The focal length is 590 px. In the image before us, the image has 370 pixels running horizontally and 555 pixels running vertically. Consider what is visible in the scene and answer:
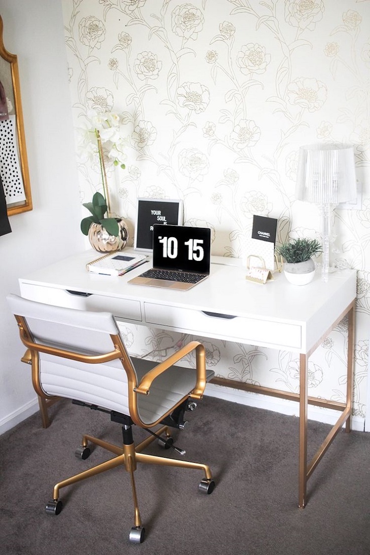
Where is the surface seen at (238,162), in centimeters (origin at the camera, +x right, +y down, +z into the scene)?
(23, -50, 256)

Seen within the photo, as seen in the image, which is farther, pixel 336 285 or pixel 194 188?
pixel 194 188

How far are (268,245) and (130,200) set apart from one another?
0.83 metres

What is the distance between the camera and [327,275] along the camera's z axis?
7.61ft

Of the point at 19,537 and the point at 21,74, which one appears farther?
the point at 21,74

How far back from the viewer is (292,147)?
242 centimetres

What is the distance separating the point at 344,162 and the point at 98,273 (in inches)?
44.2

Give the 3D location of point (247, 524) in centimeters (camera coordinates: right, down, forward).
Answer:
(22, 87, 208)

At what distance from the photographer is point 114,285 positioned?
94.9 inches

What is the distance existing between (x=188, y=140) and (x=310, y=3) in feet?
2.47

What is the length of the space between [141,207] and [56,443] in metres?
1.14

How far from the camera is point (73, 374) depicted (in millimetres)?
2021

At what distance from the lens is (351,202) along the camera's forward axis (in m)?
2.30

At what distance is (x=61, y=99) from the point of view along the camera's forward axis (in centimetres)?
287

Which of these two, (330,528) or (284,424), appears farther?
(284,424)

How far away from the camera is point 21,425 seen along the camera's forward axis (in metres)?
2.79

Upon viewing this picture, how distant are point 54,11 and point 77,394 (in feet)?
5.91

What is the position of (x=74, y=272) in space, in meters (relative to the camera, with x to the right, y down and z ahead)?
(-0.49, -0.02, 2.61)

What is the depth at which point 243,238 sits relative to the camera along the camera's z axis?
2662 mm

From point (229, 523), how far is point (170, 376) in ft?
1.83

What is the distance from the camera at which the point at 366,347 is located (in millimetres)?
2516
